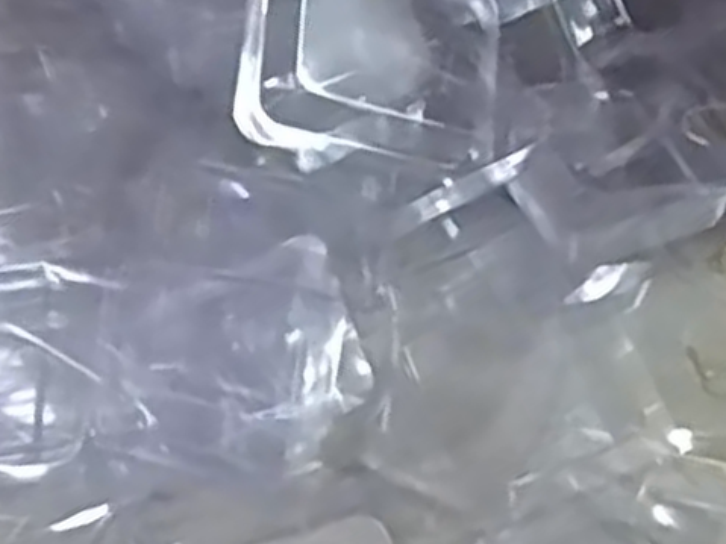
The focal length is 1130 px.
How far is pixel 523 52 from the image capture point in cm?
43.2

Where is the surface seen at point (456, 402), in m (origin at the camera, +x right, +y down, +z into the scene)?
(0.033, 0.046, 0.397)

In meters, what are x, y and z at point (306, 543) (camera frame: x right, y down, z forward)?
(-0.018, 0.087, 0.360)

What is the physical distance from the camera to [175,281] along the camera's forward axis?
1.298 feet

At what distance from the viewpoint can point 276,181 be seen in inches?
15.94

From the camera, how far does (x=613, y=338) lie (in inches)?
16.48

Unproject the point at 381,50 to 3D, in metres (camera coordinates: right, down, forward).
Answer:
(0.006, -0.077, 0.395)

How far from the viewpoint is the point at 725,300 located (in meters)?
0.434

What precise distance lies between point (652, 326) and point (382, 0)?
157 millimetres

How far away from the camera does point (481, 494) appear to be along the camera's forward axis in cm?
37.1

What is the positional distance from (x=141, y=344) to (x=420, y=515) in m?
0.112

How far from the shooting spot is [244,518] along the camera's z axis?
364 mm

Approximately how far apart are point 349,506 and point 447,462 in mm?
38

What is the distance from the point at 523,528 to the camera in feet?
1.189

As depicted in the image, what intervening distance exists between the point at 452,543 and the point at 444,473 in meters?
0.026

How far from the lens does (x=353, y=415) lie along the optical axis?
0.389m
